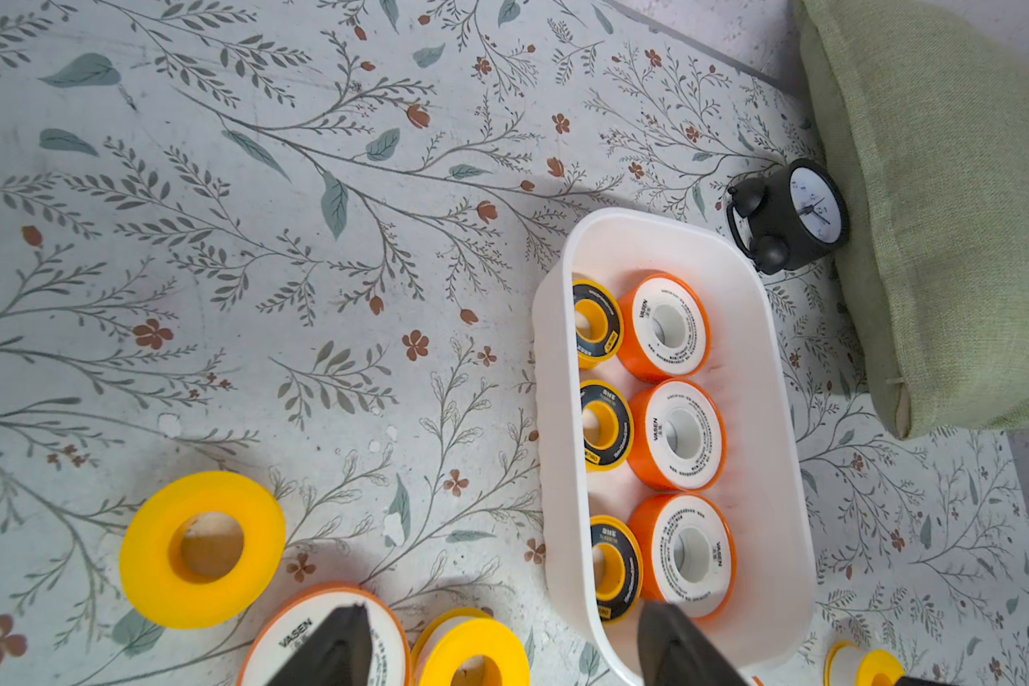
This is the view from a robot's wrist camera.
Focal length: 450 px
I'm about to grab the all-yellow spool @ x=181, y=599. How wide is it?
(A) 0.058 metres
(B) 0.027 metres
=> (A)
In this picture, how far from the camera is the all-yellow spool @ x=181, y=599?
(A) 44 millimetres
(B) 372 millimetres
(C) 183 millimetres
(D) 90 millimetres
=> (C)
